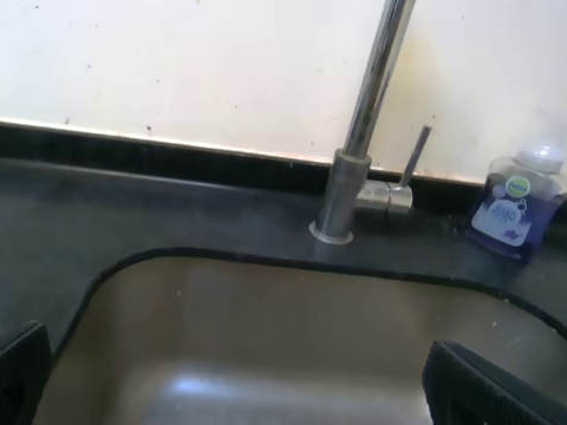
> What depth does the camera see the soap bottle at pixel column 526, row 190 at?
39.9cm
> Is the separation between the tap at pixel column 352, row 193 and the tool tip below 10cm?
nope
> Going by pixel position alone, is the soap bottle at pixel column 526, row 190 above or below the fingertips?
above
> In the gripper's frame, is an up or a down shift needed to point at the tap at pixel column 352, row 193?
down
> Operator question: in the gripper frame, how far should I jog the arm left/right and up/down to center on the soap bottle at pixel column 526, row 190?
29.4cm right, then 8.9cm down
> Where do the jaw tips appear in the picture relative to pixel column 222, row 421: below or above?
above
